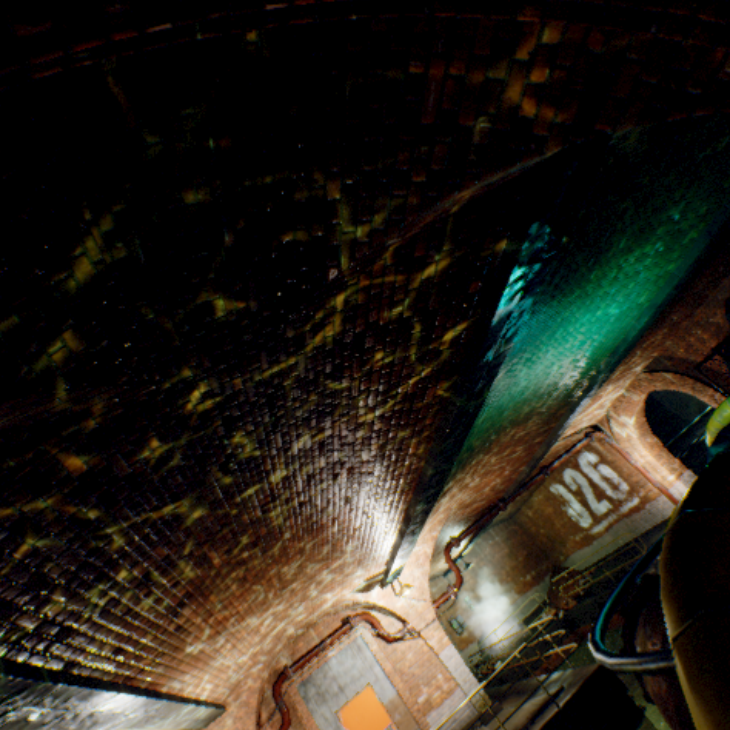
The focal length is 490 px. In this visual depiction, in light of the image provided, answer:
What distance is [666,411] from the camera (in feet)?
59.0

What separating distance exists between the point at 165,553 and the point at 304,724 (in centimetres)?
1012

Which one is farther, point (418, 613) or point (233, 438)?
point (418, 613)

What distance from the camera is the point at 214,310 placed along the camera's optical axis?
9.59 feet

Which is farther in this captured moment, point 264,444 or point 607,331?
point 607,331

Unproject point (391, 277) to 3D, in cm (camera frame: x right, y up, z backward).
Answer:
(19, 63, -358)

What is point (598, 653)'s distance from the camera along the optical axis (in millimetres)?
2948

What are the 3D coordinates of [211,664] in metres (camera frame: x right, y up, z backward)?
(-2.59, -5.06, -8.17)

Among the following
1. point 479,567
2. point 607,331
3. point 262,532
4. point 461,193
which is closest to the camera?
point 461,193

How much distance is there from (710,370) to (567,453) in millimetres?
5459

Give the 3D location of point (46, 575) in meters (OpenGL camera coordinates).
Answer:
(-2.20, -1.46, -3.39)

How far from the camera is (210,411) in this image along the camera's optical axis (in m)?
3.58

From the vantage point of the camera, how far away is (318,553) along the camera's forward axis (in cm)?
807

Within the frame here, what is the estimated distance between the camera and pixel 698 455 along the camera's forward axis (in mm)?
17211

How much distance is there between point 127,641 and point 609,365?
921 centimetres

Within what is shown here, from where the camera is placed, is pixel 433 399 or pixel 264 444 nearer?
pixel 264 444

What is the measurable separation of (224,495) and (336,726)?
10.4 meters

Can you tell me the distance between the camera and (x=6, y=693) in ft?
11.9

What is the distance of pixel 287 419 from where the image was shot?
434 centimetres

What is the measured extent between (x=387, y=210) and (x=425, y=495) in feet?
18.9

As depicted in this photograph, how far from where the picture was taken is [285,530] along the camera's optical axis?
6.36 meters

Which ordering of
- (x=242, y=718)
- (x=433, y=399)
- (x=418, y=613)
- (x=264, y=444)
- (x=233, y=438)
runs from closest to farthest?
(x=233, y=438) < (x=264, y=444) < (x=433, y=399) < (x=242, y=718) < (x=418, y=613)

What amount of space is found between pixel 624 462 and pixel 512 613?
8.51m
